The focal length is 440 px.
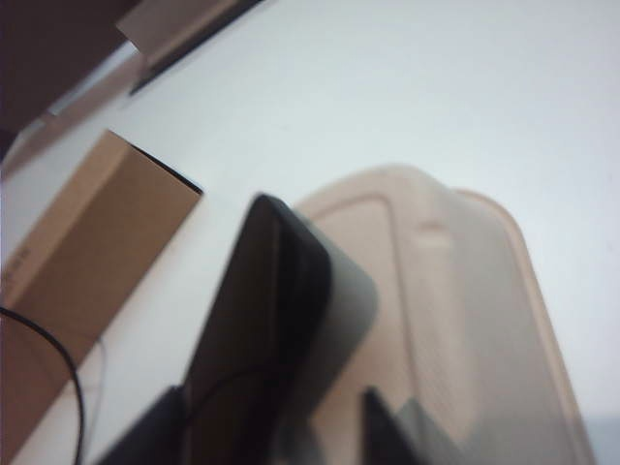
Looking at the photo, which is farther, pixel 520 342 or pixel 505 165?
pixel 505 165

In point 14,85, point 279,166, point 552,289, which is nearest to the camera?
point 552,289

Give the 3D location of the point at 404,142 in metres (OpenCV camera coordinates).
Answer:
(0.048, -0.048, 0.239)

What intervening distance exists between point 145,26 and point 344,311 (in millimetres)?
604

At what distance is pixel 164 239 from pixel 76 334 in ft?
0.296

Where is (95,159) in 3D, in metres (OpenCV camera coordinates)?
(-0.162, -0.053, 0.326)

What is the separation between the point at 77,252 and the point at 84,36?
519 millimetres

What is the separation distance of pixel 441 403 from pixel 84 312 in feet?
0.931

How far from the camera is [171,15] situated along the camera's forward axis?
0.588 m

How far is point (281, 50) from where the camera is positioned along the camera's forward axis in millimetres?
388

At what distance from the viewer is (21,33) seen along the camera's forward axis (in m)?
0.672

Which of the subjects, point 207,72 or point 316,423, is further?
point 207,72

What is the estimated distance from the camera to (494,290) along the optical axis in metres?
0.145

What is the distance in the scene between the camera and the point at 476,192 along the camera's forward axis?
0.645ft

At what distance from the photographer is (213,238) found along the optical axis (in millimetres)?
305

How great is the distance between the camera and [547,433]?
0.407ft

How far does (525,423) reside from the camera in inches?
4.68
